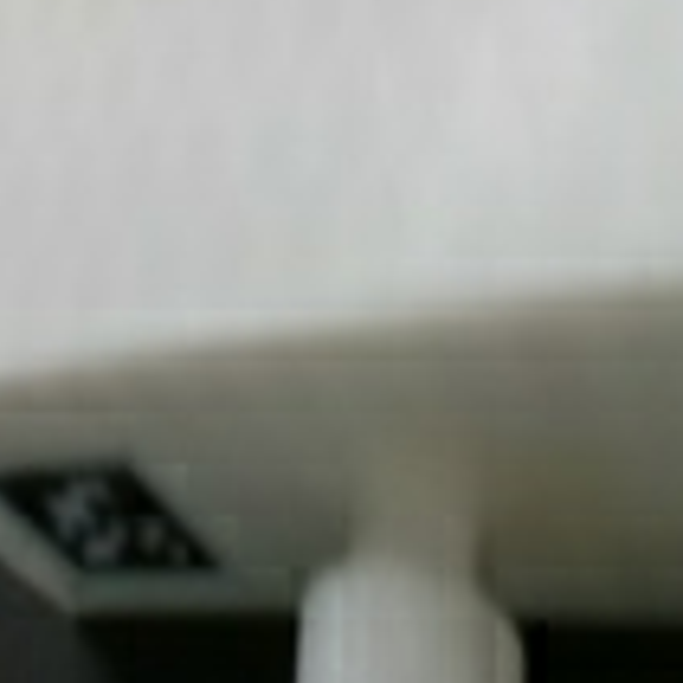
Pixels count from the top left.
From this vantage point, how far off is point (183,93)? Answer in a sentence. Relative to the camera, point (183,93) sits at a depth of 0.087 m.
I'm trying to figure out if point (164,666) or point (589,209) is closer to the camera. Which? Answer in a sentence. When point (164,666) and point (589,209) are compared by distance to the camera, the closer is point (589,209).
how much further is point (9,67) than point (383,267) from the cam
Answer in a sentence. The additional distance from the camera to point (9,67), beyond point (383,267), is 0.022 m.
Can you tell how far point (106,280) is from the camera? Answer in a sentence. The scene depth at point (106,280) is 0.086 m.
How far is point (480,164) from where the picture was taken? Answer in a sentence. From the look of it, point (480,164) is 0.073 m from the camera.
